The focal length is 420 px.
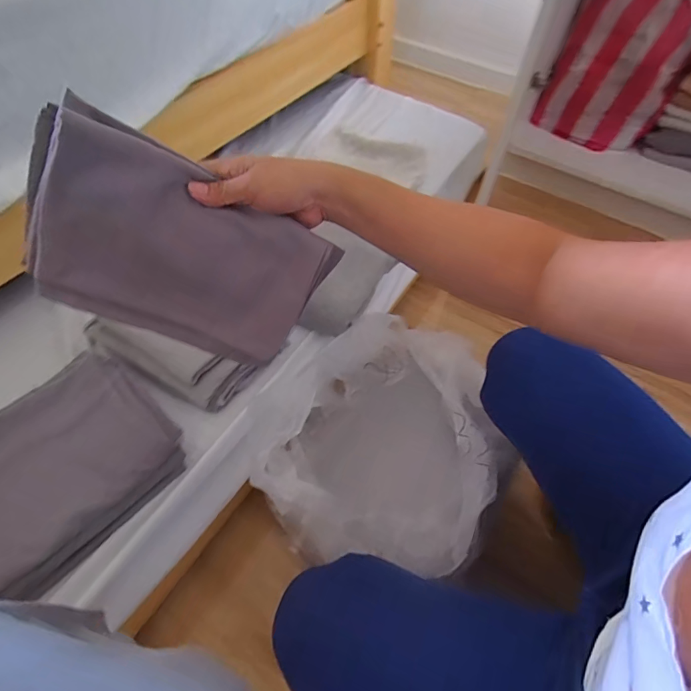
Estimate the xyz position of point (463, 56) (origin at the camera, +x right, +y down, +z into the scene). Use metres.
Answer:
(0.429, -1.050, 1.523)

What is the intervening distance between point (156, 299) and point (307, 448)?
0.997 feet

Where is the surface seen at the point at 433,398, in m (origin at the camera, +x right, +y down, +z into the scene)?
(0.124, 0.075, 0.594)

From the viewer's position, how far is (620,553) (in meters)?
0.429

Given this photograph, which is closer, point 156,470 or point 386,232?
point 386,232

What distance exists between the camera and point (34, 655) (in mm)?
223

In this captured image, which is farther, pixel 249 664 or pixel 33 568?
pixel 249 664

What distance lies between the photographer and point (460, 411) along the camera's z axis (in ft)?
1.919

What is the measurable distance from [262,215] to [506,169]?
1.052m

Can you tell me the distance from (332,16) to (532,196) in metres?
0.707

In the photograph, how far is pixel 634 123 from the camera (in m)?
1.040

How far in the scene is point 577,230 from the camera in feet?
4.023

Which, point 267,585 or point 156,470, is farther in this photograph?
point 267,585

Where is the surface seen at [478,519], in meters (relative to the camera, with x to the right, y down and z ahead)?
(0.165, 0.216, 0.521)

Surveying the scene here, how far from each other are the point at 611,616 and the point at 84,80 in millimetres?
889

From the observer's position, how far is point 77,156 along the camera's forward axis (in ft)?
1.001

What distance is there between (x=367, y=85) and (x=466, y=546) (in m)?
1.058

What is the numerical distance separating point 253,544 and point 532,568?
0.441 meters

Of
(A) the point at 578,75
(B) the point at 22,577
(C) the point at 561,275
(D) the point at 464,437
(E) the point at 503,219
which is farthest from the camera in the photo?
(A) the point at 578,75

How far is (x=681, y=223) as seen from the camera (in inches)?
42.74

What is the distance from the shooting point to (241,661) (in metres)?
0.592

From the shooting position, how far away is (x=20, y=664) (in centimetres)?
21.2

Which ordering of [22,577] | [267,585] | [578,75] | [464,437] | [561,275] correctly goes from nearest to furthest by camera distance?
[561,275] → [22,577] → [464,437] → [267,585] → [578,75]
